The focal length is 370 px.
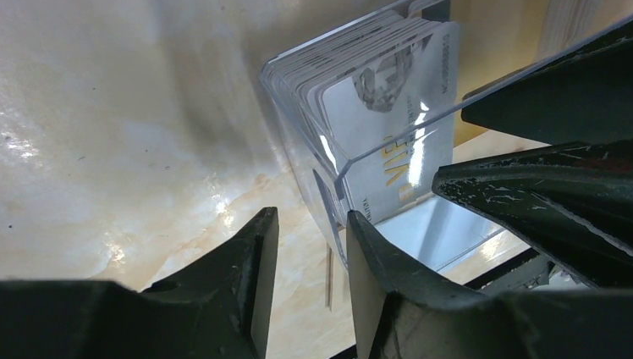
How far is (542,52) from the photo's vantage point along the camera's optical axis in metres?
0.18

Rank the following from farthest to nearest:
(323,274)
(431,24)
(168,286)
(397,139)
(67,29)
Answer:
(323,274) > (397,139) > (431,24) > (67,29) > (168,286)

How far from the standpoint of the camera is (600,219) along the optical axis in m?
0.11

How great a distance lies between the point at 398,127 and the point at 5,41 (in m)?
0.12

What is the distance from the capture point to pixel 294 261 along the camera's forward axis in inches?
8.84

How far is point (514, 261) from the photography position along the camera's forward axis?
44.9 cm

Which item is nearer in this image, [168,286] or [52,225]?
[168,286]

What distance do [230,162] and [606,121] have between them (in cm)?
14.4

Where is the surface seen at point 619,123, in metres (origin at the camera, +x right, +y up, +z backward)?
(0.109, 0.020, -0.132)

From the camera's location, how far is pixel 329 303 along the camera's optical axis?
0.29 meters

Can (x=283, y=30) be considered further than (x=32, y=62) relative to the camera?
Yes

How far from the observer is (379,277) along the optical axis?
8.0 cm

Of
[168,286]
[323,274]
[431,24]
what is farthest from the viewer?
[323,274]

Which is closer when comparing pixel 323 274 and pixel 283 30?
pixel 283 30

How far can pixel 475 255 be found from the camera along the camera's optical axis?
36.3 cm

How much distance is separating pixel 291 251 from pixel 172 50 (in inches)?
5.32

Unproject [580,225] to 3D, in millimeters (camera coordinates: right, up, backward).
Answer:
(85, -15, -118)

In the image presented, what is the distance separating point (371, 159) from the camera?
0.15 metres

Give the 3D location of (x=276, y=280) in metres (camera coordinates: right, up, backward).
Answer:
(-0.025, -0.063, -0.229)

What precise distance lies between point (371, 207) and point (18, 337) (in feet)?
0.50

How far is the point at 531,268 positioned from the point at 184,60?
20.17 inches

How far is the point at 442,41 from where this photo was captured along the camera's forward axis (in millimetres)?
125

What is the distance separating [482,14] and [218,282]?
0.15 meters
